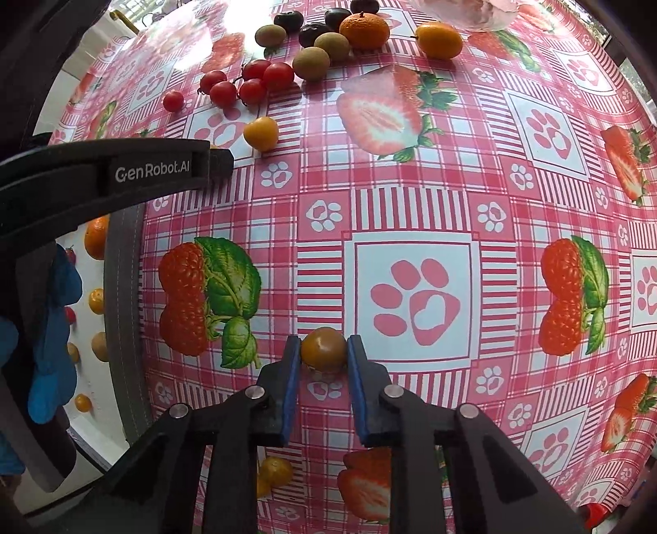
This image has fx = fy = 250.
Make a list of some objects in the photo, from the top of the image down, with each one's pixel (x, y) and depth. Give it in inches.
- red cherry tomato: [255, 69]; 5.1 in
- red cherry tomato: [279, 76]; 5.0 in
- red cherry tomato: [212, 78]; 5.4 in
- red cherry tomato: [252, 91]; 5.3 in
- red cherry tomato: [223, 94]; 5.4 in
- red cherry tomato: [173, 101]; 5.9 in
- yellow cherry tomato: [262, 134]; 5.0 in
- yellow cherry tomato: [324, 349]; 4.3 in
- yellow cherry tomato: [278, 472]; 4.7 in
- yellow cherry tomato: [263, 488]; 4.9 in

